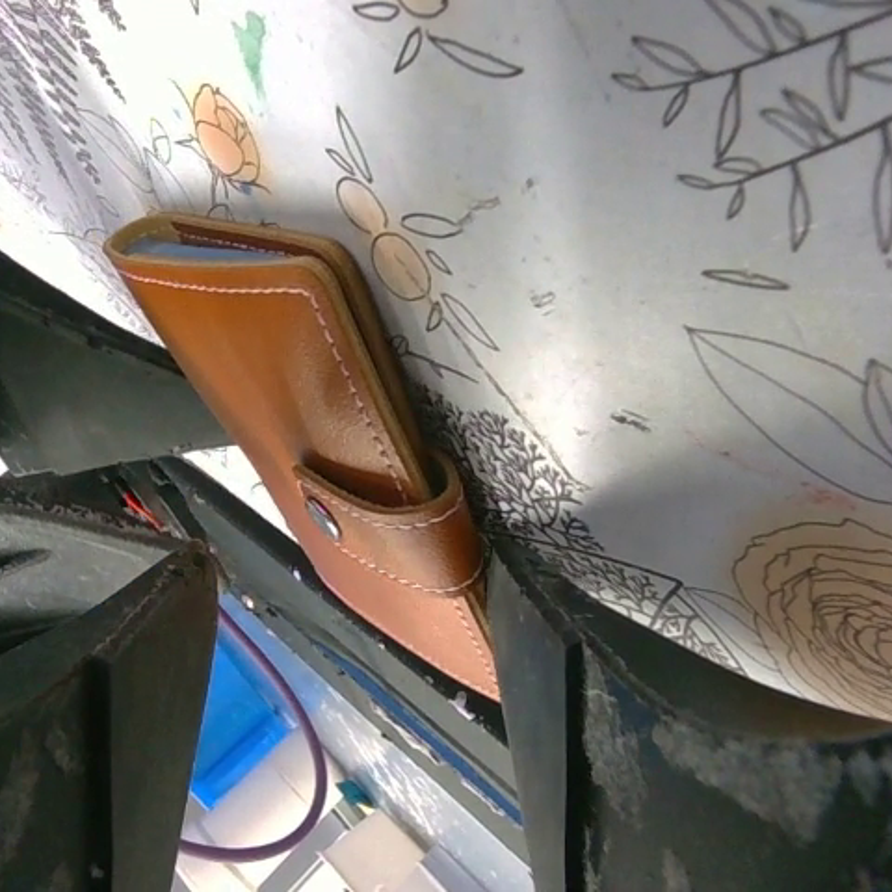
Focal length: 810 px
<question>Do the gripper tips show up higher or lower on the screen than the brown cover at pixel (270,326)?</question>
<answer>lower</answer>
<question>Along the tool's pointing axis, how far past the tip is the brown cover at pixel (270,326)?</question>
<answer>about 1.7 centimeters</answer>
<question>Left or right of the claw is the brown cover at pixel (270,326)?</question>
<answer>left</answer>
